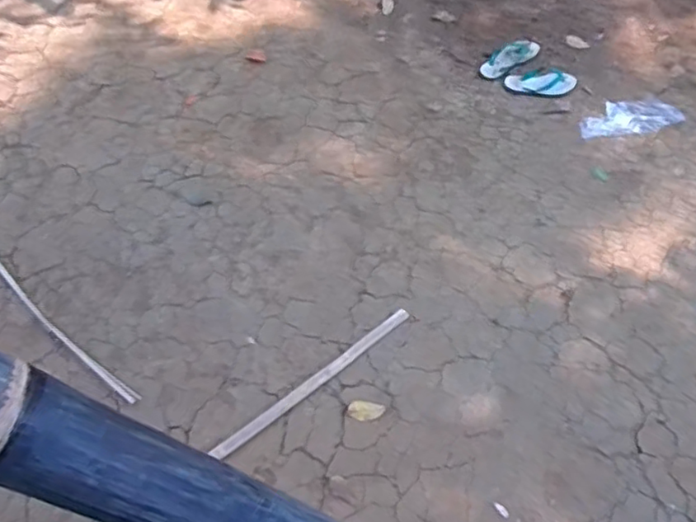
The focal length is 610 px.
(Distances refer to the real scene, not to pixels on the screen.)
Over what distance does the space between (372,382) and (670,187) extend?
3.775 ft

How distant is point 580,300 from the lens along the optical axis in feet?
5.622

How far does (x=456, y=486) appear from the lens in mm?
1460

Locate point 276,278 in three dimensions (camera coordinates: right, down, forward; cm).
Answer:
(-20.9, 5.1, 181.0)

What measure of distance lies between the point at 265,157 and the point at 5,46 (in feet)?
4.183

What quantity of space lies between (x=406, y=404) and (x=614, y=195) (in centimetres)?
95.9

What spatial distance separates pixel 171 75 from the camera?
2.354 m

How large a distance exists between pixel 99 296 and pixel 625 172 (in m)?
1.671

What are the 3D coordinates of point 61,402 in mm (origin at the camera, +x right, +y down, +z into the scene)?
(-190, 93, 414)

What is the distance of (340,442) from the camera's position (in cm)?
153.4

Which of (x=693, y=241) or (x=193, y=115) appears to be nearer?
(x=693, y=241)

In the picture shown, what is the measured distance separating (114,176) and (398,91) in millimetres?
1033

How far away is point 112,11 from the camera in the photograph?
2577 millimetres

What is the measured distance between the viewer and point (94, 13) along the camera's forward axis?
2.548 m

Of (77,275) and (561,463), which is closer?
(561,463)

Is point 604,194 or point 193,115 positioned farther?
point 193,115

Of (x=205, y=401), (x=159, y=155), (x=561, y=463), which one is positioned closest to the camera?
(x=561, y=463)

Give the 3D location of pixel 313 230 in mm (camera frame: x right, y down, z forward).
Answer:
(-104, -94, 1887)

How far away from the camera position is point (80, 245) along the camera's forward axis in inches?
75.24

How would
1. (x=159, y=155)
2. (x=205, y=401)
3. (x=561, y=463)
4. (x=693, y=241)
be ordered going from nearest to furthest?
(x=561, y=463) < (x=205, y=401) < (x=693, y=241) < (x=159, y=155)

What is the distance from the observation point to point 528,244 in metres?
1.827

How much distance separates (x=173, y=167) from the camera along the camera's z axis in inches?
79.17

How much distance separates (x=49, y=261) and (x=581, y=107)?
6.011 ft
